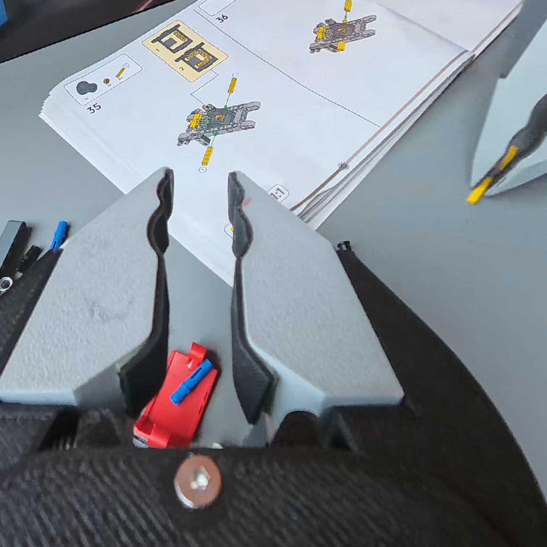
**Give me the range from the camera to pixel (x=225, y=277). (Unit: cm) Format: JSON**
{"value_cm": 20.9}

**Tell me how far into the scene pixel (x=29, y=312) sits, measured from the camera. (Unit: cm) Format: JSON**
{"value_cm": 7.3}

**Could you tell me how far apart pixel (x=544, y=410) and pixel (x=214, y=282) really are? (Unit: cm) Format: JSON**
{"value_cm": 16.4}

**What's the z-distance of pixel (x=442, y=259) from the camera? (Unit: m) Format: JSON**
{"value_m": 0.241}

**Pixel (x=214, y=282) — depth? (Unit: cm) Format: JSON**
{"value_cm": 21.0}

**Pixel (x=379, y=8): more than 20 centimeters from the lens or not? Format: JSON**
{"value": true}

